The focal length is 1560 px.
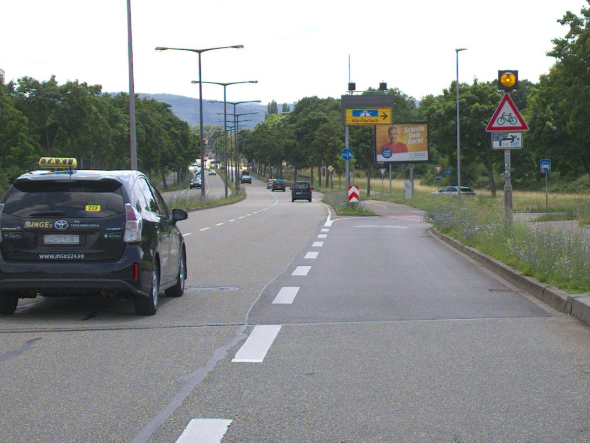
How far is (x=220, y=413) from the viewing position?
32.8 feet

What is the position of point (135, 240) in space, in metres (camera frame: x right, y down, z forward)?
(-1.58, 0.19, 15.52)

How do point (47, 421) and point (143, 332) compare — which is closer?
point (47, 421)

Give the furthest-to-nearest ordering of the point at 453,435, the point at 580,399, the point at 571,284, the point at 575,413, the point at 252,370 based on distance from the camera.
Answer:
the point at 571,284 > the point at 252,370 > the point at 580,399 > the point at 575,413 > the point at 453,435

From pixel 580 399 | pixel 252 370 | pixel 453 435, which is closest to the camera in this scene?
pixel 453 435

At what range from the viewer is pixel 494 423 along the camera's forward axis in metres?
9.70

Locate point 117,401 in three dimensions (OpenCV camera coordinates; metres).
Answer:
(-1.17, 1.17, 10.31)

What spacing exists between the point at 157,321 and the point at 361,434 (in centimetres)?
711

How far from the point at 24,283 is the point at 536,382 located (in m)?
5.87

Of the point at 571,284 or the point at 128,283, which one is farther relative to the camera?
the point at 571,284

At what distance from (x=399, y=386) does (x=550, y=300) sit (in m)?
8.60

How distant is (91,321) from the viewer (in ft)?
51.9

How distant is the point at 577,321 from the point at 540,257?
5.92 meters

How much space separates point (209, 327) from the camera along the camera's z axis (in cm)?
1538

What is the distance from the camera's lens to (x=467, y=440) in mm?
9006

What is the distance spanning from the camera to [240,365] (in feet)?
40.6

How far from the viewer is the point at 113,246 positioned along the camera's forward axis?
15.4 meters

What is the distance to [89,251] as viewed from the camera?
606 inches

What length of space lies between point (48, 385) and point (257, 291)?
31.4 feet

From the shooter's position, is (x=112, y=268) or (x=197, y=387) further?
(x=112, y=268)

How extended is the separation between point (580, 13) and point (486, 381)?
68.4 meters

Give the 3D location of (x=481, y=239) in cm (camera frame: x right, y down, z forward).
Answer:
(417, 41, 3490)

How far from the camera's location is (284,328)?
50.5 ft
